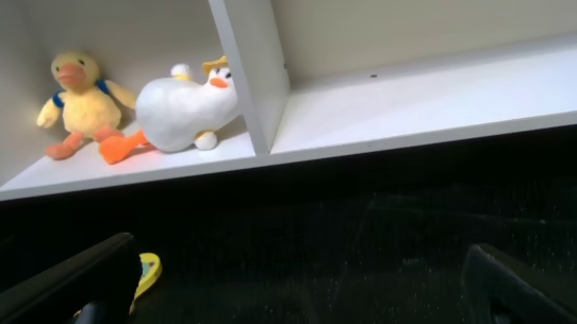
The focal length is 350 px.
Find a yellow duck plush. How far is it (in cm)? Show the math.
Position in the image: (84, 104)
Edge pixels: (76, 151), (98, 66)
Span in the image = sqrt((98 - 76)**2 + (151 - 66)**2) = 88 px
Real span ~ 11.1 cm
Depth = focal length * real span / span in the image = 350 * 11.1 / 88 = 44.1 cm
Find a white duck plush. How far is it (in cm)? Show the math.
Position in the image: (185, 109)
Edge pixels: (160, 79), (173, 151)
Span in the image = sqrt((173 - 160)**2 + (151 - 79)**2) = 73 px
Real span ~ 7.4 cm
Depth = focal length * real span / span in the image = 350 * 7.4 / 73 = 35.5 cm
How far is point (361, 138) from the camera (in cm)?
30.9
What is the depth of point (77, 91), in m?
0.424
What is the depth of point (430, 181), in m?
0.373
